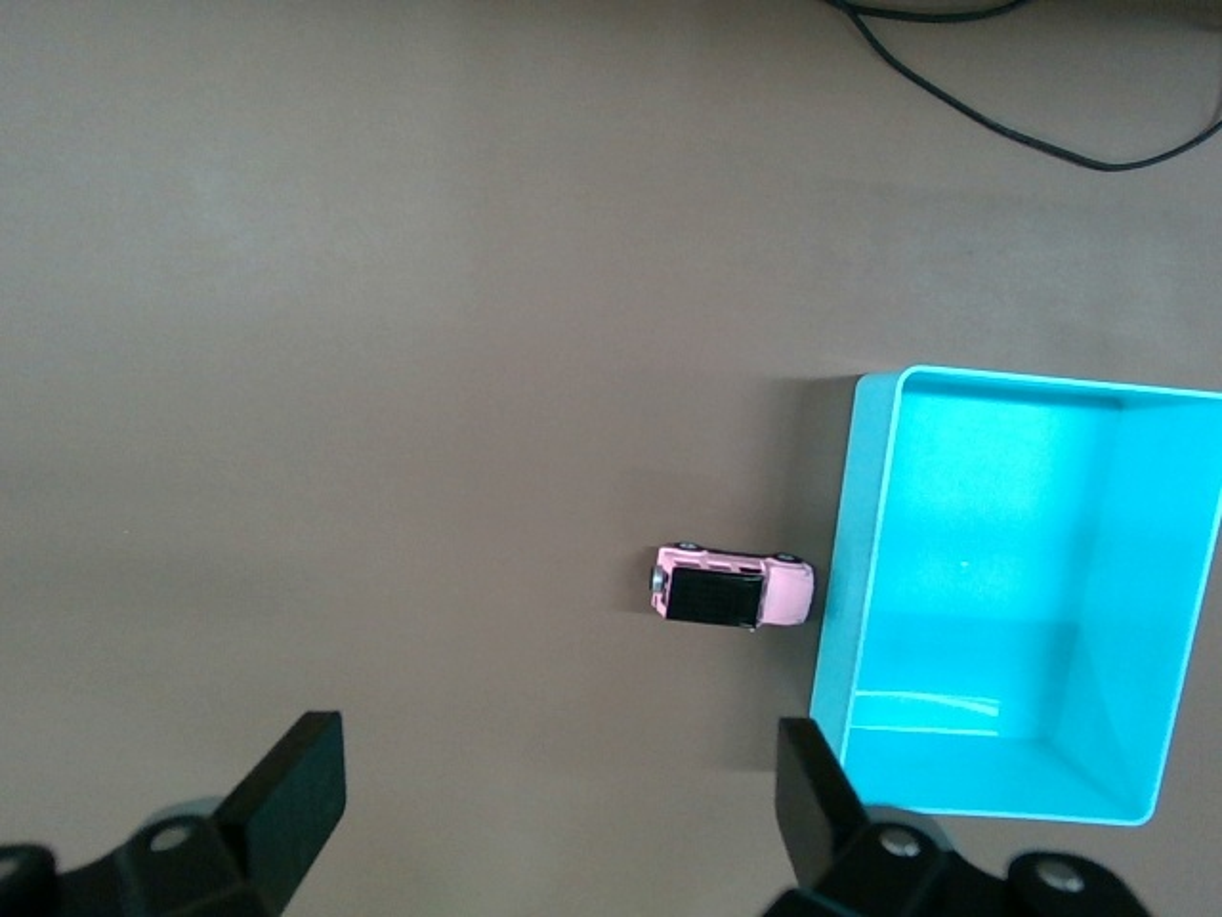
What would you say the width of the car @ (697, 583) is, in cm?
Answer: The span of the car @ (697, 583) from edge to edge is 5.6 centimetres.
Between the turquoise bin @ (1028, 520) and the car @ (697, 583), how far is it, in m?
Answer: The direct distance between the car @ (697, 583) and the turquoise bin @ (1028, 520) works out to 0.284 metres.
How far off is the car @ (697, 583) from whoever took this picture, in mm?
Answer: The range from the camera to the car @ (697, 583) is 553 millimetres.
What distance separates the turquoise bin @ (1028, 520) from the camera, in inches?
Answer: The depth of the turquoise bin @ (1028, 520) is 23.7 inches.
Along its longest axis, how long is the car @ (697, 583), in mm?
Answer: The longest measurement of the car @ (697, 583) is around 128 millimetres.
